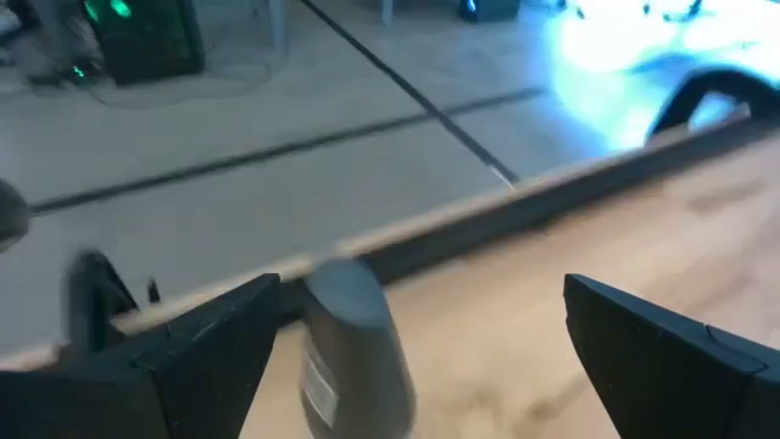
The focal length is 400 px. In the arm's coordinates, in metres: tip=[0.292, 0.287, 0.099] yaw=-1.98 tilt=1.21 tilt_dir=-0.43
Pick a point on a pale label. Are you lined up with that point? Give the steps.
Pale label: at (322, 393)
Going straight down, the gripper lands: below the picture
Offset right in the picture ≈ -0.030 m
Offset up in the picture ≈ -0.016 m (measured in the arm's xy plane; from this camera angle, the point appears above the landing spot)
Picture right, in the arm's axes = (cos(yaw), sin(yaw)) = (cos(-1.98), sin(-1.98)) = (-0.398, -0.917)
Picture up, in the arm's axes = (-sin(yaw), cos(yaw)) = (0.917, -0.398)
Move = offset right · picture right + offset up · picture up = -0.030 · (-0.398, -0.917) + (-0.016) · (0.917, -0.398) = (-0.003, 0.034) m
Goal = tip + move = (0.292, 0.287) + (-0.003, 0.034) = (0.289, 0.321) m
Length of the move = √((-0.003)² + 0.034²) = 0.034 m
Lined up (within 0.02 m)? 0.034 ≥ 0.02, so no
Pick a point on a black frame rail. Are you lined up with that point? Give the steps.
Black frame rail: at (489, 214)
Going straight down, the gripper lands: below the picture
Offset right in the picture ≈ 0.061 m
Offset up in the picture ≈ 0.143 m
Picture right, in the arm's axes = (cos(yaw), sin(yaw)) = (cos(-1.98), sin(-1.98)) = (-0.398, -0.917)
Picture up, in the arm's axes = (-sin(yaw), cos(yaw)) = (0.917, -0.398)
Move = offset right · picture right + offset up · picture up = 0.061 · (-0.398, -0.917) + 0.143 · (0.917, -0.398) = (0.107, -0.113) m
Goal = tip + move = (0.292, 0.287) + (0.107, -0.113) = (0.399, 0.174) m
Length of the move = √(0.107² + (-0.113)²) = 0.156 m
Lined up (within 0.02 m)? 0.156 ≥ 0.02, so no
